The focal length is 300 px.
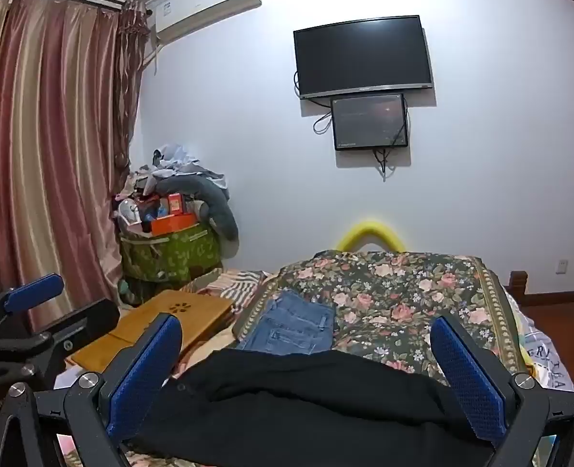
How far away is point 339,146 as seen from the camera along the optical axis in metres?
1.527

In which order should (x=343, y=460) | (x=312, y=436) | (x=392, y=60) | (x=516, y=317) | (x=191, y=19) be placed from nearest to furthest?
(x=343, y=460) < (x=312, y=436) < (x=516, y=317) < (x=392, y=60) < (x=191, y=19)

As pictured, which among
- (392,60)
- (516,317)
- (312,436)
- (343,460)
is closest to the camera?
(343,460)

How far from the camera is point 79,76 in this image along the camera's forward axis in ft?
4.630

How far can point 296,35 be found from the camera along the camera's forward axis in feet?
4.737

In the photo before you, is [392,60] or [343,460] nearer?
[343,460]

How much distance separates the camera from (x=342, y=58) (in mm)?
1392

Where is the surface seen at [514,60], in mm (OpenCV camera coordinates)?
(1245, -970, 1075)

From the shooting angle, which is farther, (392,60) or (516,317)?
(392,60)

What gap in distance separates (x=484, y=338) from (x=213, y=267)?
1688 mm

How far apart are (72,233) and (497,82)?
8.420 ft

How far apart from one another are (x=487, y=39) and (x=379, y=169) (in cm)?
104.2

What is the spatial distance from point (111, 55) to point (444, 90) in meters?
2.235

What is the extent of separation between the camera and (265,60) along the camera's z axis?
1613 mm

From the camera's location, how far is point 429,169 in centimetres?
145.1

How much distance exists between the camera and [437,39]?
1224 mm

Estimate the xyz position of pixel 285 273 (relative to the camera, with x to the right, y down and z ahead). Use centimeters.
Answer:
(-0.7, 14.3, 106.1)

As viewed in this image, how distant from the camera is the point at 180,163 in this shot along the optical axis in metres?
1.819

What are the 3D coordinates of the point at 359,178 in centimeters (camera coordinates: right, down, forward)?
(40.3, -31.0, 160.9)

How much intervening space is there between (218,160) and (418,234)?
1332mm

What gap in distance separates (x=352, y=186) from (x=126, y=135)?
1.655 meters

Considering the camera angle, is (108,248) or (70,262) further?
(108,248)

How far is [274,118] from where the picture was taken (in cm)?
169.6
